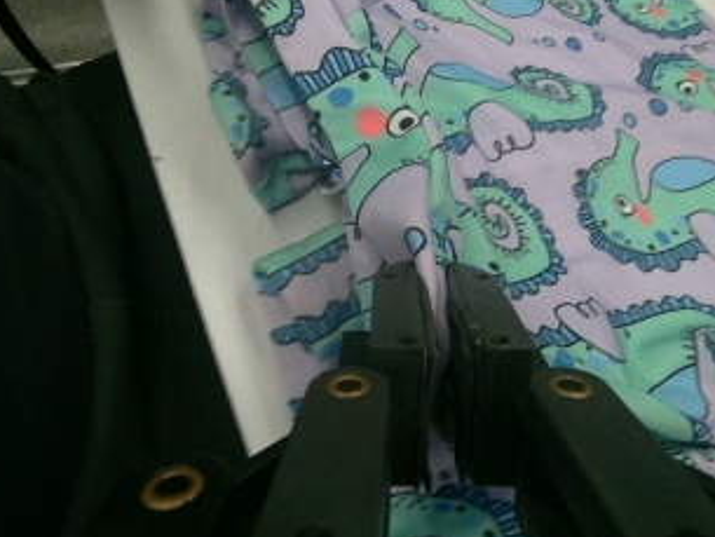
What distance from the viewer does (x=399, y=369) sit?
3.04 inches

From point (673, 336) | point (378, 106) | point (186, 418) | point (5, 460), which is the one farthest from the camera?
point (186, 418)

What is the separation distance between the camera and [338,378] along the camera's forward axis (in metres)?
0.072

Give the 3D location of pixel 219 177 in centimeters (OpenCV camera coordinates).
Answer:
(-5.2, -3.5, 19.8)

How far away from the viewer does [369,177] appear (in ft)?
0.404

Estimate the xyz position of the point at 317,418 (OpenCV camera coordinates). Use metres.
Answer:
(-0.005, 0.019, 0.064)

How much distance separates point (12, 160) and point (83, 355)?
119 mm

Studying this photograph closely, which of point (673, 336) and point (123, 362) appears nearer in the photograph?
point (673, 336)

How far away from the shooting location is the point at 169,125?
0.212 metres

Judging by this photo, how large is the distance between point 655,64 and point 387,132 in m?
0.184

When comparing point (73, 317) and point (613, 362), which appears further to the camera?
point (73, 317)

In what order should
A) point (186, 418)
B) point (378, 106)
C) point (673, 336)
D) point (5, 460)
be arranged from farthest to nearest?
point (186, 418) → point (5, 460) → point (673, 336) → point (378, 106)

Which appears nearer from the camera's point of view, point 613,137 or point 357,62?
point 357,62

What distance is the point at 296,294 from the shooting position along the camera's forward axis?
0.545 ft

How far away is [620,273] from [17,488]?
8.77 inches

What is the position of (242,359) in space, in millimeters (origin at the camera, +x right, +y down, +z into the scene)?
(-35, 28, 159)

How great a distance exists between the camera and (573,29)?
0.790 ft

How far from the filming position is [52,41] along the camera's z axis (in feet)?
3.995

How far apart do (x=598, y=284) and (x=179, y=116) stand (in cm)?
17.6

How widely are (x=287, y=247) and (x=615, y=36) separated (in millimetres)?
200

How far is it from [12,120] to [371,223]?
0.259 meters

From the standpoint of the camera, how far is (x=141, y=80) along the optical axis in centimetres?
22.5

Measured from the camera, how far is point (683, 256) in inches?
7.05
